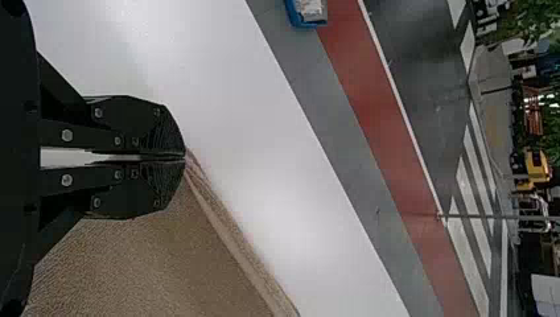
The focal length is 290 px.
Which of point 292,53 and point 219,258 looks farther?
point 292,53

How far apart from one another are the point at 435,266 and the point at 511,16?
7179 millimetres

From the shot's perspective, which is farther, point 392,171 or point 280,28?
point 392,171

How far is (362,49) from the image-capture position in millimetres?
2413

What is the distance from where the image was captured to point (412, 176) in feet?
9.38

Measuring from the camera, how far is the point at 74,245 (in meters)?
0.22

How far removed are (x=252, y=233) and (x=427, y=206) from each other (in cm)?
316.8

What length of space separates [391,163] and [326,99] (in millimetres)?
1005

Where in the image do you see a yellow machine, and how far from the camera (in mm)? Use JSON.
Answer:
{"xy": [535, 165], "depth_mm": 7227}

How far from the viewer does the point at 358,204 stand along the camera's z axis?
6.671 ft

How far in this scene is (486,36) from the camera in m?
6.96

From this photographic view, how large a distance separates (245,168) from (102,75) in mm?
169

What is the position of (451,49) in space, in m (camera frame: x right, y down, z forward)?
(2.911, -1.839, 4.830)

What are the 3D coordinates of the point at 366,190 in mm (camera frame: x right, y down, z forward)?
(645, 251, 2137)

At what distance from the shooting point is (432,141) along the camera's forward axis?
3.46 m

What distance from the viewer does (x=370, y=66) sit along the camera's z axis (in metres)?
2.47

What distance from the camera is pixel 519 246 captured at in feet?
23.40

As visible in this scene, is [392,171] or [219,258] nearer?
[219,258]
